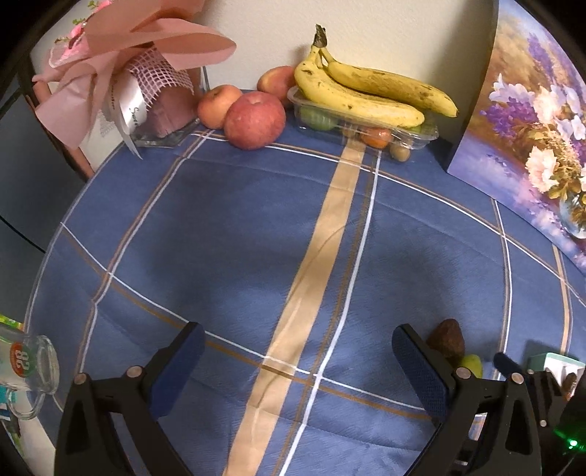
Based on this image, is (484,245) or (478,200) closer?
(484,245)

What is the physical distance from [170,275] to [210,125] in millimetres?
208

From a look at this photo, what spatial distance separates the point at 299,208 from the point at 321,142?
11.3 centimetres

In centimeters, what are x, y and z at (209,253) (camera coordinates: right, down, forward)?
(-7.8, -0.3, 19.1)

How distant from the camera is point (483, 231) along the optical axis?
0.203 meters

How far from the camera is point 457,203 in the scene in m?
0.219

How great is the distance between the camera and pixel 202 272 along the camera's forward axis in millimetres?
184

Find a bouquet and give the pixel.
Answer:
(128, 65)

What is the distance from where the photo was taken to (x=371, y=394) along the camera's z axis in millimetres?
144

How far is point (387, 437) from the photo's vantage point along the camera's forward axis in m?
0.128

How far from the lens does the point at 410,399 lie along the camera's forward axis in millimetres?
140

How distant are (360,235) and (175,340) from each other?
170mm

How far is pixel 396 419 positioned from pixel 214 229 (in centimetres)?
23.5

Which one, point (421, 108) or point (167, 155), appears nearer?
point (421, 108)

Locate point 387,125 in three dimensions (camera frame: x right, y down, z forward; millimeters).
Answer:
(102, -148, 206)

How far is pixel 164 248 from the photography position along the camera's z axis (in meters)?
0.194

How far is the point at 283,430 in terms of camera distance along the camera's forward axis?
13.3 cm
